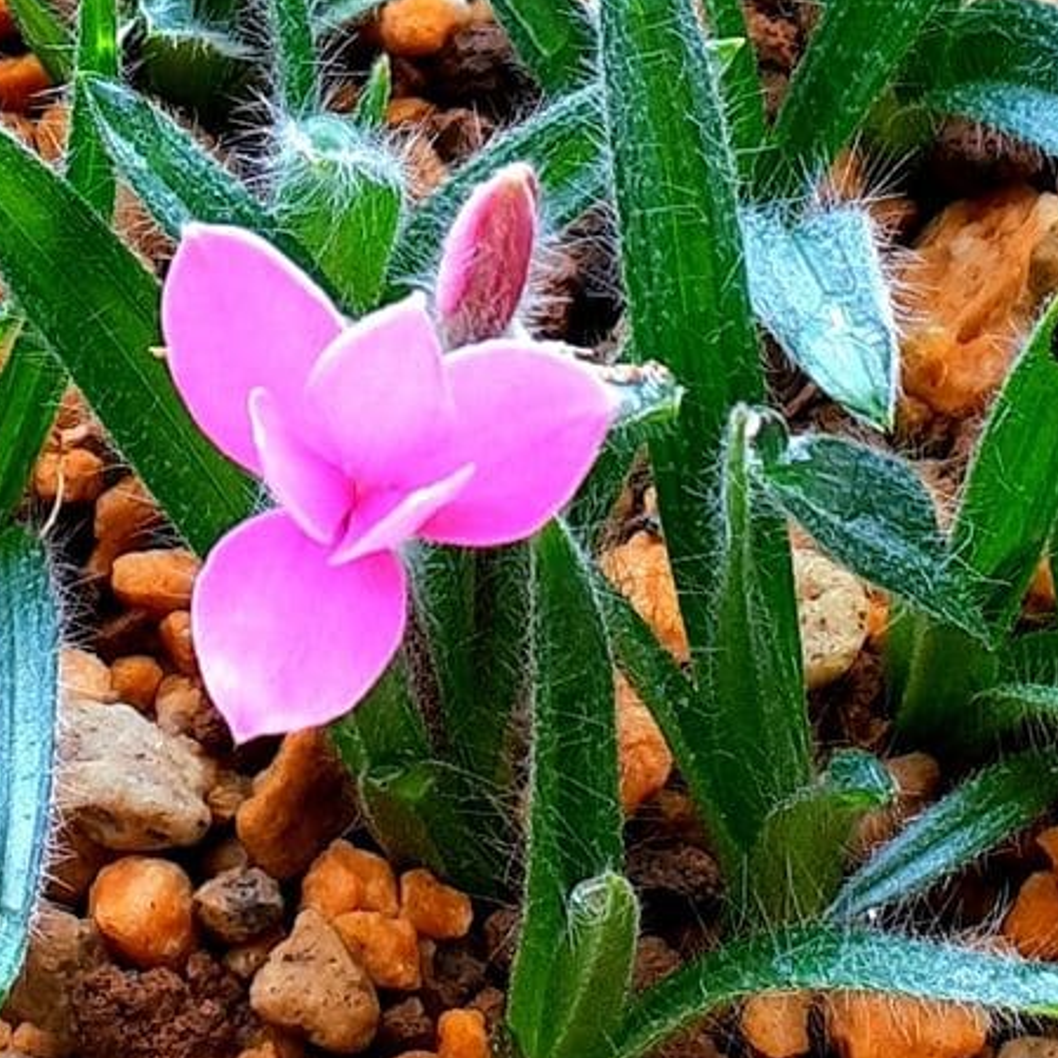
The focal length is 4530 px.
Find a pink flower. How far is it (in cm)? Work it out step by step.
Position in the image: (356, 463)
Endpoints: (248, 734), (474, 203)
Size in the image = sqrt((474 - 248)**2 + (734 - 203)**2) = 577 px
True size ~ 2.9 cm
Distance from the camera = focal length * true size / size in the image = 4530 * 2.9 / 577 = 22.8 cm
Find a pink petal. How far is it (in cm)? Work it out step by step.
Position in the image: (239, 333)
Endpoints: (232, 227), (250, 472)
Size in the image = sqrt((250 - 232)**2 + (472 - 227)**2) = 246 px
True size ~ 1.2 cm
Distance from the camera = focal length * true size / size in the image = 4530 * 1.2 / 246 = 22.1 cm
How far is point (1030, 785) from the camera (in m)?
0.276
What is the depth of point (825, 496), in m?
0.265
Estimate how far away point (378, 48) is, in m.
0.322
